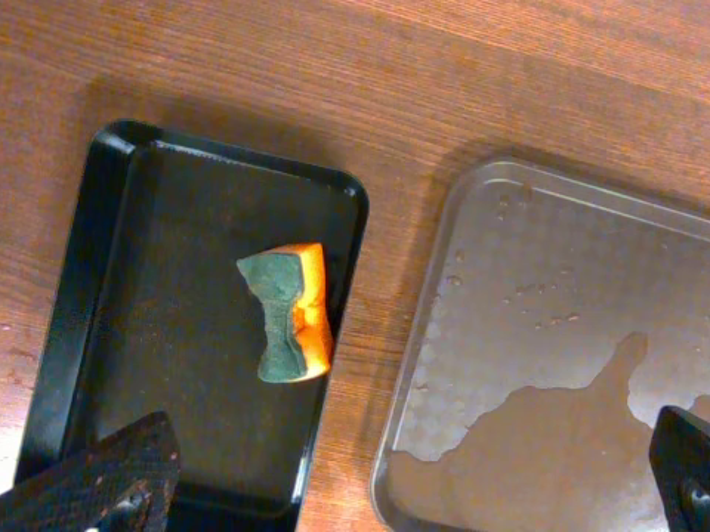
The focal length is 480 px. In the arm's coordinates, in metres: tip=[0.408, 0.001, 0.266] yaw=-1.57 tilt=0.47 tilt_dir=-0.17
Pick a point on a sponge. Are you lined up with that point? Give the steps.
Sponge: pixel (284, 272)
Spot straight below the gripper: (386, 312)
Error right in the image ≈ -0.070 m
Error up in the image ≈ 0.031 m
Image right, in the arm's axes = (cos(yaw), sin(yaw)) = (cos(-1.57), sin(-1.57)) = (0.001, -1.000)
Image up, in the arm's axes = (-sin(yaw), cos(yaw)) = (1.000, 0.001)
Move = error right × image right + error up × image up = -0.070 × (0.001, -1.000) + 0.031 × (1.000, 0.001) = (0.031, 0.070) m
Goal = tip + move = (0.408, 0.001) + (0.031, 0.070) = (0.439, 0.071) m
Length of the move = √(0.031² + 0.070²) = 0.077 m
Lined up (within 0.02 m)? 0.077 ≥ 0.02, so no
